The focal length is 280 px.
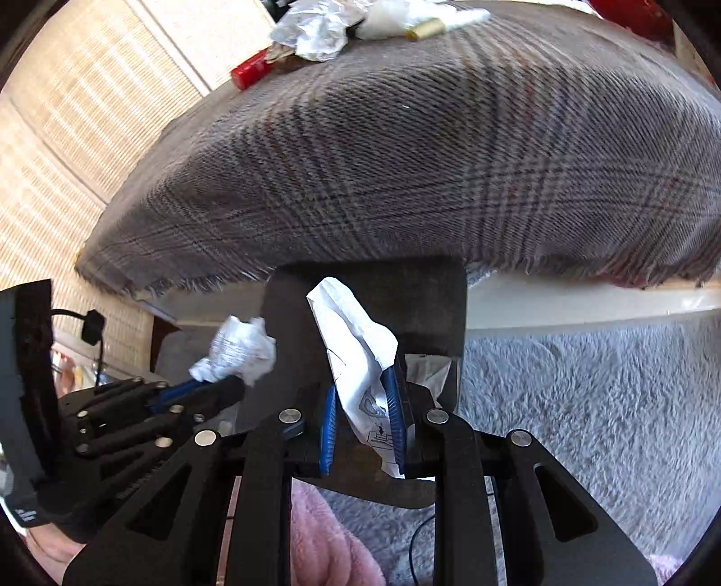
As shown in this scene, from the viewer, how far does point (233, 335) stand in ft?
0.48

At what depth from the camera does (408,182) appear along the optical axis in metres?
0.14

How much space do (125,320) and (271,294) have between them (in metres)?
0.62

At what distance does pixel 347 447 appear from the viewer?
7.26 inches

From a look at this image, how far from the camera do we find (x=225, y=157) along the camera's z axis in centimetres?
13.2

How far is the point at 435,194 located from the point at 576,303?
316mm

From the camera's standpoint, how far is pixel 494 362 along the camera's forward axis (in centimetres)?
37.7

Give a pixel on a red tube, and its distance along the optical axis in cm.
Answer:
(250, 72), 19.9 cm

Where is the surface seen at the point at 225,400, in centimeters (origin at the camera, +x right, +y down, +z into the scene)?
(-7.9, 6.0, 14.1)

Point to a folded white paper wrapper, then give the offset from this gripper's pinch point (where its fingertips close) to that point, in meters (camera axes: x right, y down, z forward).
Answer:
(355,355), offset (-0.003, -0.014, -0.023)

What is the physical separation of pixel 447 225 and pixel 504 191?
0.05m

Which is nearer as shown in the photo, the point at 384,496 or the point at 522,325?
the point at 384,496

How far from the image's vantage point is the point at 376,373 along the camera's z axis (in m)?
0.11

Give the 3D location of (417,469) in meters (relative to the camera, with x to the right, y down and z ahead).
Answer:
(0.016, 0.046, 0.063)

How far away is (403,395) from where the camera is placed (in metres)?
0.09

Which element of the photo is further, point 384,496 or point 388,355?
point 384,496

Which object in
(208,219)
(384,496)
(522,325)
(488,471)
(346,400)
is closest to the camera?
(488,471)

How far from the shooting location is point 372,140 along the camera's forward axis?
11.6 cm

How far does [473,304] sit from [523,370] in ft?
0.43
